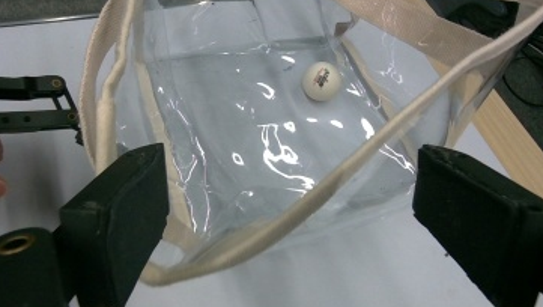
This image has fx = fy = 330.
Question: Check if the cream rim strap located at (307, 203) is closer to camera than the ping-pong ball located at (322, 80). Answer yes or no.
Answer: yes

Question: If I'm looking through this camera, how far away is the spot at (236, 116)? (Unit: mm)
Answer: I'd say 329 millimetres.

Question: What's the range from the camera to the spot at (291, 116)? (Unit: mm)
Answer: 341 millimetres.

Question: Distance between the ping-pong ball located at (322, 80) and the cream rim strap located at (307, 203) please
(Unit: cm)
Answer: Somewhere around 26.1 centimetres.

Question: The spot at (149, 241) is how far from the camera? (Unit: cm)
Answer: Close to 8.2 centimetres.

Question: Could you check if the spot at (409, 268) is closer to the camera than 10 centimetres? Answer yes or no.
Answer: no

